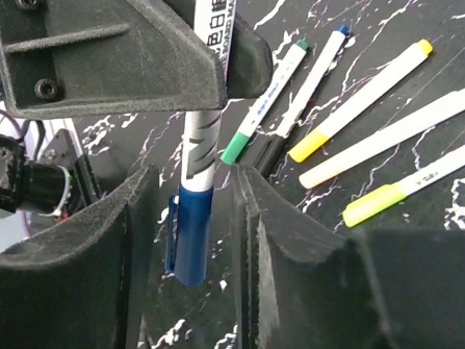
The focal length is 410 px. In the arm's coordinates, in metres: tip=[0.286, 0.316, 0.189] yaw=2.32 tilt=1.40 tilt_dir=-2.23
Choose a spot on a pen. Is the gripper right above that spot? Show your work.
Pen: pixel (383, 198)
Spot straight below the gripper: (372, 236)
Gap right in the image: about 0.015 m
Gap up in the image: about 0.020 m
Image right, in the arm's axes = (cos(yaw), sin(yaw)) = (cos(2.32), sin(2.32)) = (-0.681, 0.732)
Image up, in the arm's axes = (-sin(yaw), cos(yaw)) = (-0.732, -0.681)
Move = gap right * image right + gap up * image up = 0.015 * (-0.681, 0.732) + 0.020 * (-0.732, -0.681) = (-0.025, -0.003) m
New position = tip + move = (0.286, 0.316) + (-0.025, -0.003) = (0.261, 0.313) m
Length of the move = sqrt((-0.025)^2 + (-0.003)^2) = 0.025 m
Lined up (within 0.02 m)? 0.025 >= 0.02, so no
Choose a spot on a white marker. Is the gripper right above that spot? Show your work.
White marker: pixel (455, 102)
Spot straight below the gripper: (372, 236)
Gap right in the image: about 0.068 m
Gap up in the image: about 0.069 m
Image right, in the arm's axes = (cos(yaw), sin(yaw)) = (cos(2.32), sin(2.32)) = (-0.681, 0.732)
Image up, in the arm's axes = (-sin(yaw), cos(yaw)) = (-0.732, -0.681)
Move = gap right * image right + gap up * image up = 0.068 * (-0.681, 0.732) + 0.069 * (-0.732, -0.681) = (-0.097, 0.003) m
New position = tip + move = (0.286, 0.316) + (-0.097, 0.003) = (0.189, 0.319) m
Length of the move = sqrt((-0.097)^2 + 0.003^2) = 0.097 m
Lined up (within 0.02 m)? 0.097 >= 0.02, so no
